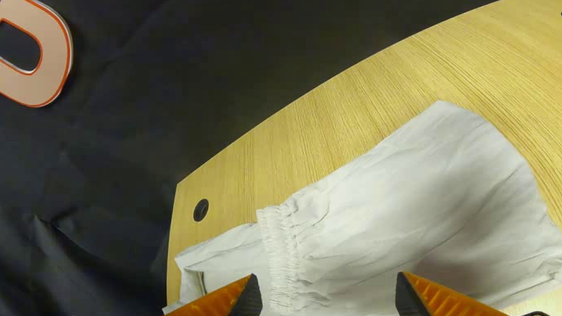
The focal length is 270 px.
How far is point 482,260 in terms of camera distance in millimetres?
143

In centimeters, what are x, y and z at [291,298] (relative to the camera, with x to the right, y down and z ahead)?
(0.6, 17.5, 25.1)

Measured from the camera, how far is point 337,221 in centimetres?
28.1

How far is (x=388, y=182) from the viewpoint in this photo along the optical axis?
0.836ft

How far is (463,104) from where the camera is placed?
272mm

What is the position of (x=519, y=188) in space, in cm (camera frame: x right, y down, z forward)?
(19.2, 2.7, 14.5)

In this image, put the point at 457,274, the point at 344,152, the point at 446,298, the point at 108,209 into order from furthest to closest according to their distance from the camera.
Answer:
the point at 108,209 > the point at 344,152 > the point at 457,274 > the point at 446,298

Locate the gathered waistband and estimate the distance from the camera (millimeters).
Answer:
(280, 251), 283 millimeters

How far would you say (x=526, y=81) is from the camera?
21.3 cm

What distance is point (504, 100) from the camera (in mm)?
231

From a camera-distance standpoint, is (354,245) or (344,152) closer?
(354,245)

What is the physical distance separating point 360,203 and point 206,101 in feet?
1.177

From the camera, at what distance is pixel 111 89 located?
393 millimetres

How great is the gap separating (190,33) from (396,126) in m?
0.342

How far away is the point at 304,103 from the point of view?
1.668ft

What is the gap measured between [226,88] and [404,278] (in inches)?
17.41

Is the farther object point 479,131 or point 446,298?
point 479,131

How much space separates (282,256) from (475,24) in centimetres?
52.6
